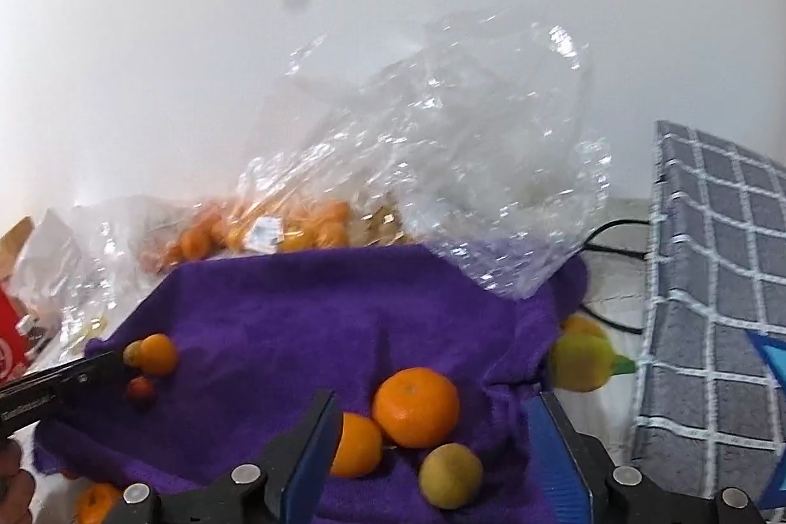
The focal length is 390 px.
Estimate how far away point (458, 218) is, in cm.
28.4
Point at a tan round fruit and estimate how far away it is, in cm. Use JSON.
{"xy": [450, 472], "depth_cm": 14.7}
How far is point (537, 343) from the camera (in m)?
0.184
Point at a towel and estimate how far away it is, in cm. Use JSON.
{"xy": [263, 332], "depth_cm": 27.6}
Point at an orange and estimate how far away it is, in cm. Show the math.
Position in the image: (414, 409)
Edges: (389, 437), (445, 377)
Size in the image = √((445 - 389)² + (437 - 377)²) = 82 px
Physical size ≈ 3.8 cm
Distance = focal length × physical size / size in the image = 390 × 3.8 / 82 = 18.1 cm
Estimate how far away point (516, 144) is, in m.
0.253
